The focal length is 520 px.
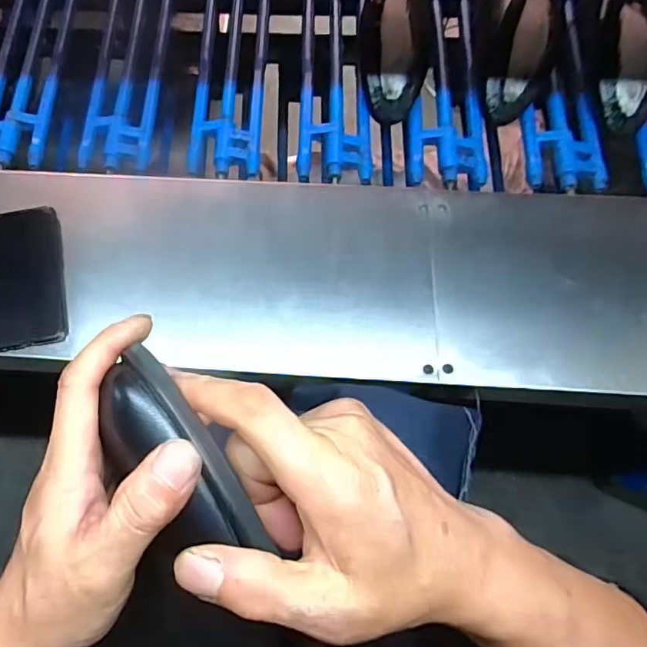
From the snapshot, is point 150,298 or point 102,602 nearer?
point 102,602

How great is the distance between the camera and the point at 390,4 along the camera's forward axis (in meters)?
0.72

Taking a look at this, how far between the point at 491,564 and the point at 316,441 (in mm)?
91

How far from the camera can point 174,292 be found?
555 millimetres

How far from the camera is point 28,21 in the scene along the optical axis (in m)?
0.73

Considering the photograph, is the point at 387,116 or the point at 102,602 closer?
the point at 102,602

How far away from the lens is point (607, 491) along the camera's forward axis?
1.36 metres

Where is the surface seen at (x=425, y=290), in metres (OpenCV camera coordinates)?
(0.101, -0.035, 0.601)

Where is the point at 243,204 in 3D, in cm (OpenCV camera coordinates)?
(-9.8, -13.5, 58.8)

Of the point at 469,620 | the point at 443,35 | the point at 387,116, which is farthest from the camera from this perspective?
the point at 443,35

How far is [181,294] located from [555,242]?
427mm

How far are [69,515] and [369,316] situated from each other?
42.0 centimetres

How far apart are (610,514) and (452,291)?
1.06 m

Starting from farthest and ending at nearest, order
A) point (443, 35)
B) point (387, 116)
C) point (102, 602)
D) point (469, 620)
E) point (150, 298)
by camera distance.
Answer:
point (443, 35) → point (387, 116) → point (150, 298) → point (469, 620) → point (102, 602)

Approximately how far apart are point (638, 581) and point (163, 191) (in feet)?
4.87

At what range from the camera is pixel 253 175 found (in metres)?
0.68

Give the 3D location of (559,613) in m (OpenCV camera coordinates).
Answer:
(0.091, 0.117, 0.229)

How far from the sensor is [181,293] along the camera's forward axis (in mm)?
556

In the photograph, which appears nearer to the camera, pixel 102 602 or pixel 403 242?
pixel 102 602

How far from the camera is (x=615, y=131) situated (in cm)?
80.8

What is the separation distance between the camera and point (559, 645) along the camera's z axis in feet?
0.73

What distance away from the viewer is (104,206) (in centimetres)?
57.2

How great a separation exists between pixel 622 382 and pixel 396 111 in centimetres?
42.5
